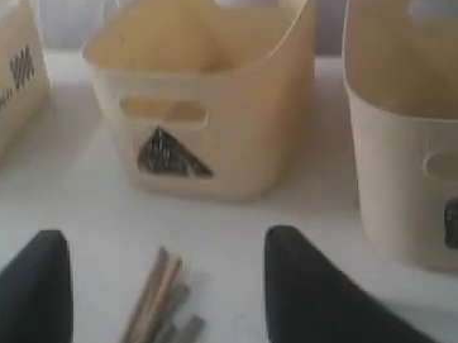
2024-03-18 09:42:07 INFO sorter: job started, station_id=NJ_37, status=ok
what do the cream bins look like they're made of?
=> plastic
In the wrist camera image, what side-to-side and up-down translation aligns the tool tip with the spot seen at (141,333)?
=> 0.9 cm left / 23.1 cm down
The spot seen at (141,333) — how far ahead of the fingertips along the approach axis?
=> 25.7 cm
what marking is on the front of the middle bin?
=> a dark triangle-like shape
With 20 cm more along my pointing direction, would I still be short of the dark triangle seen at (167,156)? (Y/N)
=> Y
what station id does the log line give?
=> NJ_37
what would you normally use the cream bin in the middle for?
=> holding or storing things
